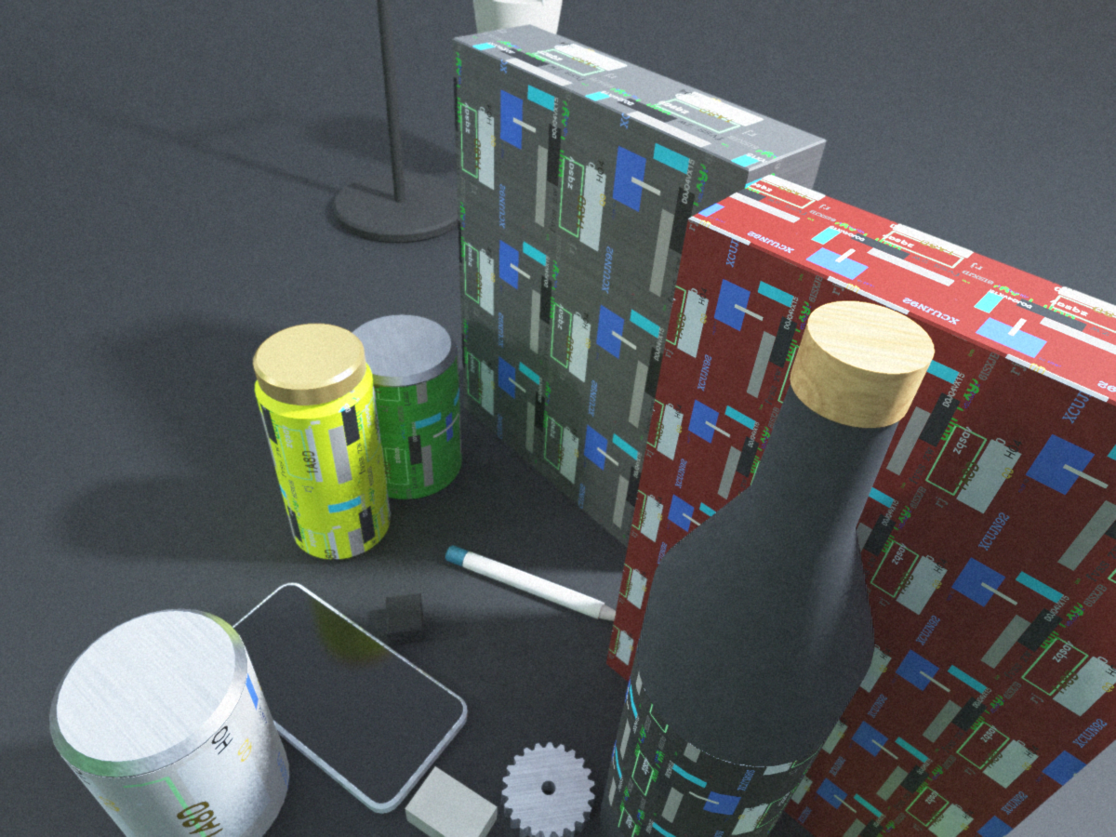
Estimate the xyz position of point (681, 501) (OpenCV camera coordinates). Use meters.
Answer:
(0.054, 0.036, 0.336)

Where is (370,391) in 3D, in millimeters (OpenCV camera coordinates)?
(-106, -15, 436)

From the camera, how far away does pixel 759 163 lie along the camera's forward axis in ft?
1.07

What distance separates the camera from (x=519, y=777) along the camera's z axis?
39.0 centimetres

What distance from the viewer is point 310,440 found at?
422mm

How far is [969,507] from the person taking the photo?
24.2 centimetres

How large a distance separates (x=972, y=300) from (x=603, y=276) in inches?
8.55

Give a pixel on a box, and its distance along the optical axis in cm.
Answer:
(585, 243), 42.0 cm

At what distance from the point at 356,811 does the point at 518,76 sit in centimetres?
38.4

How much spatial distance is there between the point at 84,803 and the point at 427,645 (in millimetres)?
182

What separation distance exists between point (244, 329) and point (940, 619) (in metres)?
0.60

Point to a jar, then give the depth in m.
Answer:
(324, 438), 0.423 m

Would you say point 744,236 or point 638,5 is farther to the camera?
point 638,5

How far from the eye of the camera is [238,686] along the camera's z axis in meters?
0.32

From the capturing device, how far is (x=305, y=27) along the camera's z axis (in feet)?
4.39

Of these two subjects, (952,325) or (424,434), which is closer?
(952,325)

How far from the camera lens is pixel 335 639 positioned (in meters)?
0.45

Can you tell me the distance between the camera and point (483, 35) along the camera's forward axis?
17.30 inches
